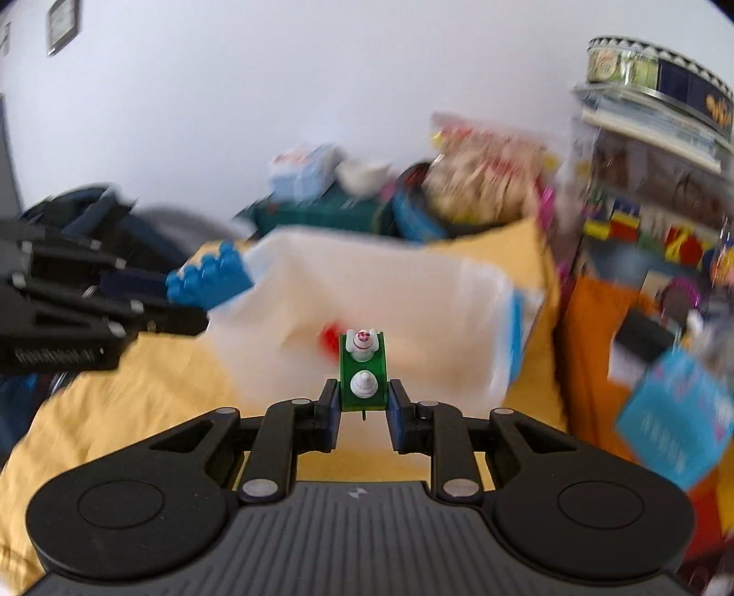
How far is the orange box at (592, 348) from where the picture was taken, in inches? Maybe 12.5 in.
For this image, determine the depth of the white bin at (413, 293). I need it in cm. Its depth is about 35.8 cm.
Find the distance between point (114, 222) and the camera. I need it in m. Roughly 0.576 m.
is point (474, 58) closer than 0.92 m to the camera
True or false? true
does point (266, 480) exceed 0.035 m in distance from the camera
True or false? true
